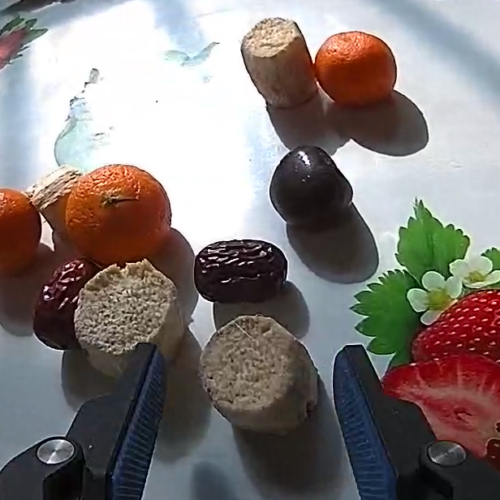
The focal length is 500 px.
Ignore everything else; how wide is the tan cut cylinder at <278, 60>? 2.5 cm
